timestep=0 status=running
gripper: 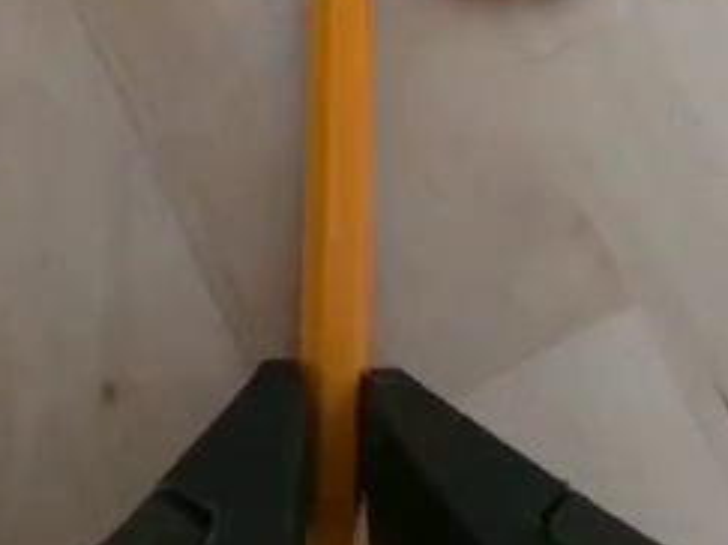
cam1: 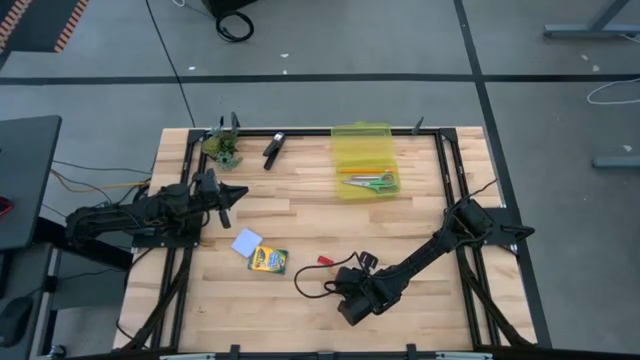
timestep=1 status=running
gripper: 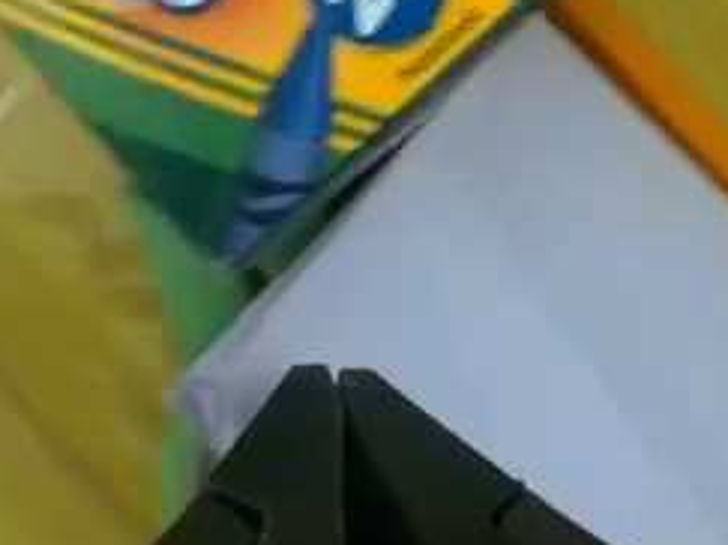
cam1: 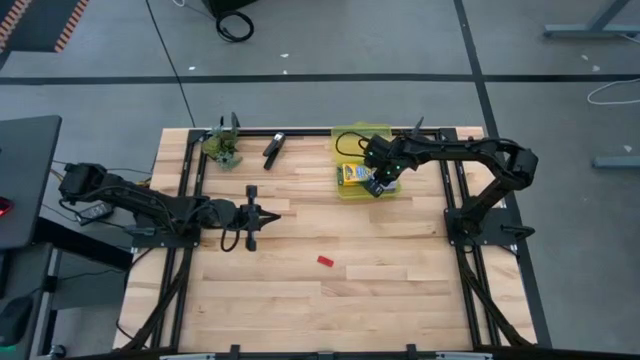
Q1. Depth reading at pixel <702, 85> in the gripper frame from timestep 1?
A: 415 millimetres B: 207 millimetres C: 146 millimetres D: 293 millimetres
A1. C

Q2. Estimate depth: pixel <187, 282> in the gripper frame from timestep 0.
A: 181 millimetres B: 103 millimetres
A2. B

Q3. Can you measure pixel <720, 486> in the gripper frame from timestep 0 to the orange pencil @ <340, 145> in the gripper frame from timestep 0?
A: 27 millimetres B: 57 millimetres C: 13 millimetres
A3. B

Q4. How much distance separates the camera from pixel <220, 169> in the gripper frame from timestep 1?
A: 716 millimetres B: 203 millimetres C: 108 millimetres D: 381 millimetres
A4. C

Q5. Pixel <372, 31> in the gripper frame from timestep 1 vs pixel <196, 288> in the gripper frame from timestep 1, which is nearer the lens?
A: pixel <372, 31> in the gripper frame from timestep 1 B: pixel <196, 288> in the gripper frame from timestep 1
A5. A

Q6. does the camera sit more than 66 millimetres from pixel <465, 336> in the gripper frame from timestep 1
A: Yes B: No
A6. A

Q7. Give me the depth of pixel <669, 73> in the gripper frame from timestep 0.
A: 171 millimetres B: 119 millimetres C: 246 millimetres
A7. B

